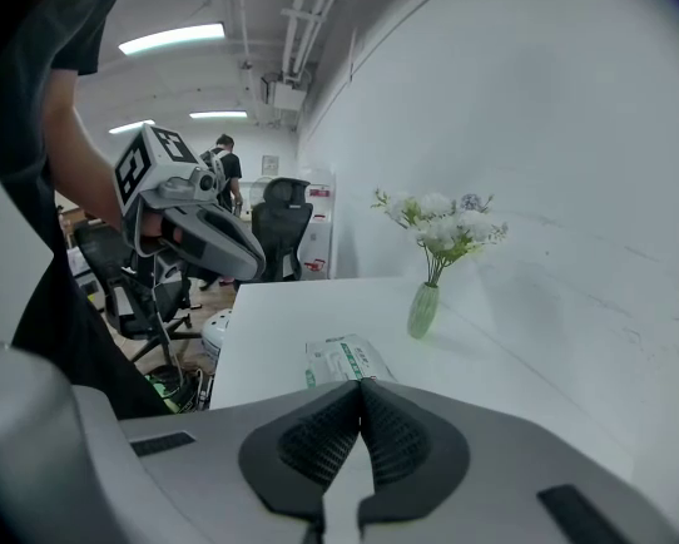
(1) please estimate depth for the point at (199, 384)
Roughly is fine.
Solution: ~97 cm.
(2) How much distance separates the camera from the point at (404, 277)? Roughly is fine.
Solution: ~81 cm.
(3) How far is the point at (342, 139) from the point at (199, 384)? Roughly is fine.
Solution: ~219 cm.
(4) Check whether the distance from the camera to the point at (238, 255) is below 32 cm. Reply YES or NO.
Solution: YES.
(5) What's the distance to the point at (335, 232) from the camera position? Roughly is fine.
Solution: ~176 cm.
(6) Is it the point at (342, 139) or the point at (189, 253) that's farther from the camera?
Solution: The point at (342, 139).
(7) What is the depth value of the point at (352, 276)? Roughly is fine.
Solution: ~138 cm.
